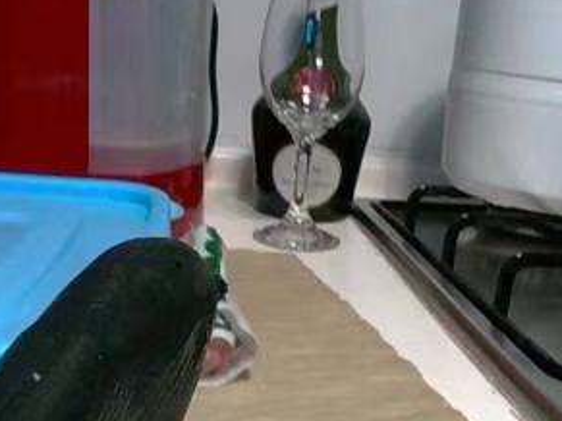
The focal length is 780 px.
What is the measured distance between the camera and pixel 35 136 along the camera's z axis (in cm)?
50.1

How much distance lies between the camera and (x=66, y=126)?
1.646 ft

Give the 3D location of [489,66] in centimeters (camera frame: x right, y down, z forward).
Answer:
(15.1, -10.4, 55.4)

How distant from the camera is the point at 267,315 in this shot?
16.69 inches

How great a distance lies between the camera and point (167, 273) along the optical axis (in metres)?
0.090

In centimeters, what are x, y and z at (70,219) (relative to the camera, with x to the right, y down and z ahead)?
(-7.3, 0.3, 28.9)

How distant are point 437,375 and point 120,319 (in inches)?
12.09

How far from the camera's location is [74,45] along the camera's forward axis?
0.491m

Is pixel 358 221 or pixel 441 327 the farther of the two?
pixel 358 221

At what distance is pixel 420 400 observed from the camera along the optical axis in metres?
0.333

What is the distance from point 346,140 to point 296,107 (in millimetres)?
68

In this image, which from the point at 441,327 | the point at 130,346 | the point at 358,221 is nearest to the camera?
the point at 130,346

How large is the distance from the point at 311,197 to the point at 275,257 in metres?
0.105

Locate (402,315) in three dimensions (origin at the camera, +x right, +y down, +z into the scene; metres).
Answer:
(0.070, 0.061, 0.443)

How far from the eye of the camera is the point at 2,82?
1.617 ft

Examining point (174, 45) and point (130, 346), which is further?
point (174, 45)

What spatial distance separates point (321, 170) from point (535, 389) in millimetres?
325

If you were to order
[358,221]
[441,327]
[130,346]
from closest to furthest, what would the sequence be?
[130,346], [441,327], [358,221]

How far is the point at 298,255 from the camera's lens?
0.557 meters

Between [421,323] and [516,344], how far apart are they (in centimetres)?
6.7

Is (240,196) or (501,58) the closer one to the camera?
(501,58)

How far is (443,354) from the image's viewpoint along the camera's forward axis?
15.39 inches

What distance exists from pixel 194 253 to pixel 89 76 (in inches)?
16.59
